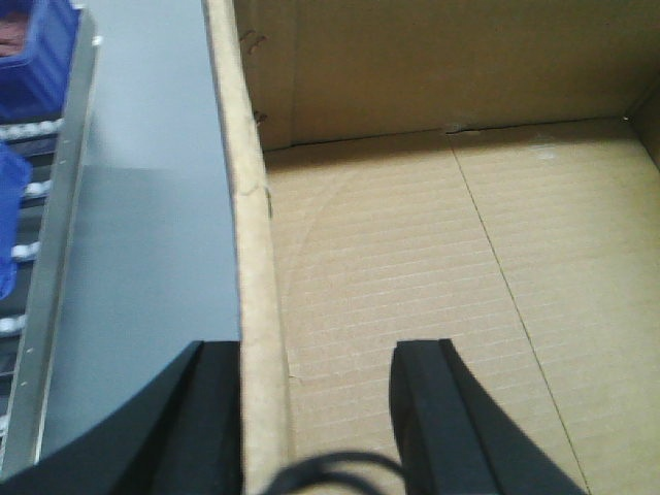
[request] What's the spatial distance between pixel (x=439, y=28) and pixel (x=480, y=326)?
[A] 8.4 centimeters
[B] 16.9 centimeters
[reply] B
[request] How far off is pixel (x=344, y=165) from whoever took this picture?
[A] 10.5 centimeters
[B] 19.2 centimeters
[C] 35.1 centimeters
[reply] C
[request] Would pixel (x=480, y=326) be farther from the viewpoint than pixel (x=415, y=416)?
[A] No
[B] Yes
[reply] B
